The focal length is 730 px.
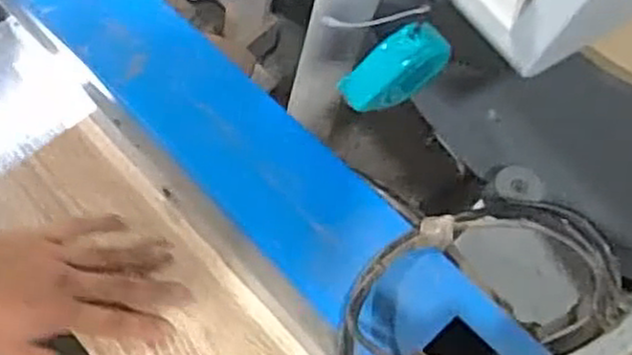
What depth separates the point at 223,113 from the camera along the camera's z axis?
23.81 inches

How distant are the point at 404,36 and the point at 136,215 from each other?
0.928 feet

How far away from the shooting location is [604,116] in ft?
2.601

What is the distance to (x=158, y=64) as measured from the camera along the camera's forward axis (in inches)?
24.06

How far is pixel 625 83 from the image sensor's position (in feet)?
2.637

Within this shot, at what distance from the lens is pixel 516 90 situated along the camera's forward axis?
0.770 metres

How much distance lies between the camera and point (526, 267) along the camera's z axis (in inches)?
41.47

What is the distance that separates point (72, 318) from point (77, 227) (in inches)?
2.93

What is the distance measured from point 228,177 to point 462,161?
26.1cm

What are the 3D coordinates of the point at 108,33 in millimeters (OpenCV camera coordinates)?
(-184, -128, 623)

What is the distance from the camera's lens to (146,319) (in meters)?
0.584

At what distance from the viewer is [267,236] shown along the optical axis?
564mm

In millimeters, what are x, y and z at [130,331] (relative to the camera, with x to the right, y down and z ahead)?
(-150, 125, 576)

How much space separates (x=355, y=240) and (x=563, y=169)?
0.945ft

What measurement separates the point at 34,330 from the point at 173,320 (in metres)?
0.115

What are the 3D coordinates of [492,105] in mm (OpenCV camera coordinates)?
(165, -70, 756)

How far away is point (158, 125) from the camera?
0.591 metres

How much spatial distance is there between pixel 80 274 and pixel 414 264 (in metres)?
0.253
